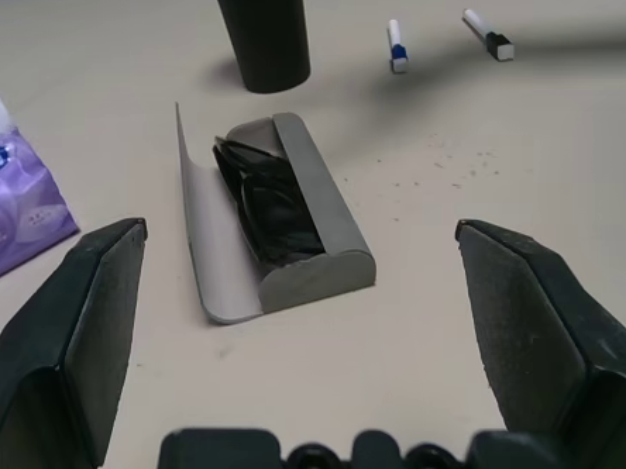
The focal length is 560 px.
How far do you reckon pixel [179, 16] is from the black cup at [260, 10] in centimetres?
34
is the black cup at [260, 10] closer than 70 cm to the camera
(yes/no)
Yes.
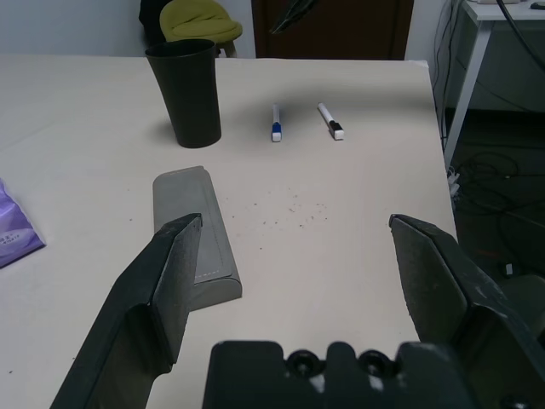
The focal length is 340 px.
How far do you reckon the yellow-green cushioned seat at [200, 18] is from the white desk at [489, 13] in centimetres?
128
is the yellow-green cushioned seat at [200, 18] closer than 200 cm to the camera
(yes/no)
Yes.
